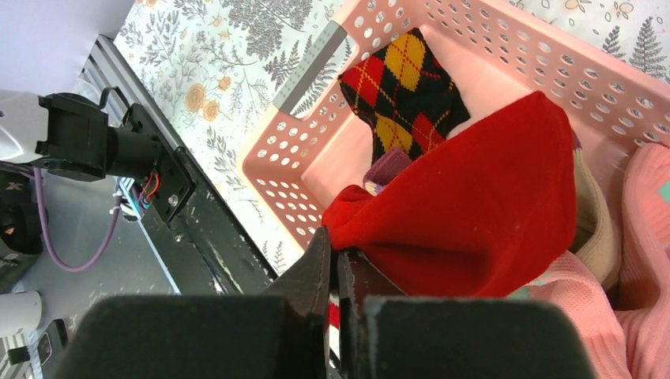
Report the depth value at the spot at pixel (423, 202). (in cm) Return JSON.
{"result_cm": 11.4}
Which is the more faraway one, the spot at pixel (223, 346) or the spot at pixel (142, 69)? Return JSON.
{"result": "spot at pixel (142, 69)"}
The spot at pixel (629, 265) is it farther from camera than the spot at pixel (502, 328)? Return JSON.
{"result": true}
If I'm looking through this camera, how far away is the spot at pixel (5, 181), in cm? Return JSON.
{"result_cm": 62.8}
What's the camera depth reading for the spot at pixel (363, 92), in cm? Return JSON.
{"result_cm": 27.6}
